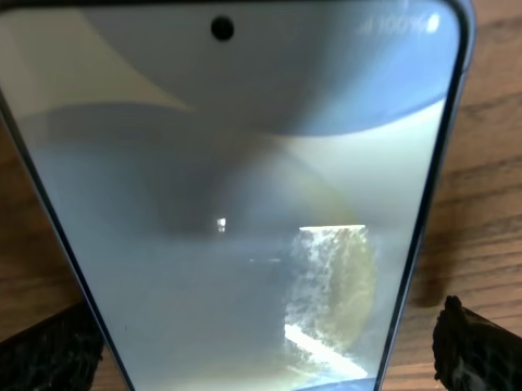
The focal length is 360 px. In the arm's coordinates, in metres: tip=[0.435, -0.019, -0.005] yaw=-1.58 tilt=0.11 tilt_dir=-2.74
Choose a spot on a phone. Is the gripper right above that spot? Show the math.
Phone: pixel (227, 125)
Spot straight below the gripper: (270, 320)
Gap right in the picture ≈ -0.008 m
Gap up in the picture ≈ 0.058 m
Picture right, in the arm's axes = (cos(yaw), sin(yaw)) = (cos(-1.58), sin(-1.58)) = (-0.009, -1.000)
Picture up, in the arm's axes = (-sin(yaw), cos(yaw)) = (1.000, -0.009)
Move = gap right × picture right + gap up × picture up = -0.008 × (-0.009, -1.000) + 0.058 × (1.000, -0.009) = (0.058, 0.007) m
Goal = tip + move = (0.435, -0.019) + (0.058, 0.007) = (0.493, -0.012) m
Distance to move = √(0.058² + 0.007²) = 0.058 m
Lined up (within 0.02 m)? 0.058 ≥ 0.02, so no
